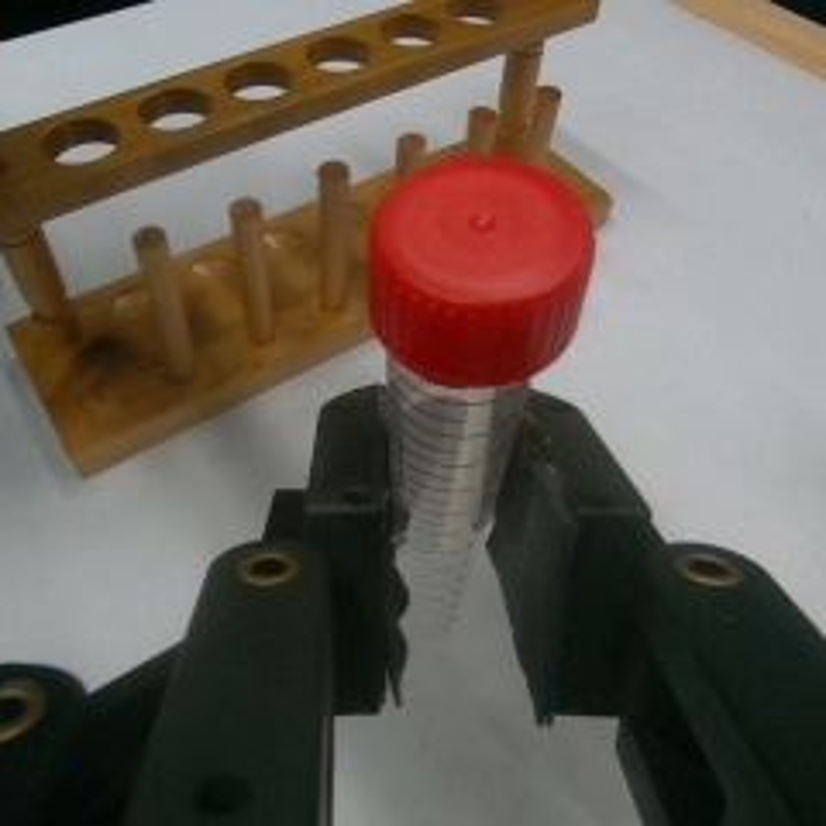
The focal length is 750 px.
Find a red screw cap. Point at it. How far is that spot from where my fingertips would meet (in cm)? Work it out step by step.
Where the fingertips would meet: at (429, 456), depth ≈ 11.2 cm
Red screw cap: at (480, 249), depth ≈ 5.4 cm
Ahead = object depth − fingertip depth = 5.4 − 11.2 = -5.8 cm
Right of the fingertips ≈ -0.1 cm
Down from the fingertips ≈ -1.8 cm
Straight-line distance = √(ahead² + right² + down²) = √((-5.8)² + (-0.1)² + (-1.8)²) = 6.1 cm
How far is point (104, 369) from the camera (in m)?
0.257
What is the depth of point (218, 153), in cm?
22.5
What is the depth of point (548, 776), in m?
0.195
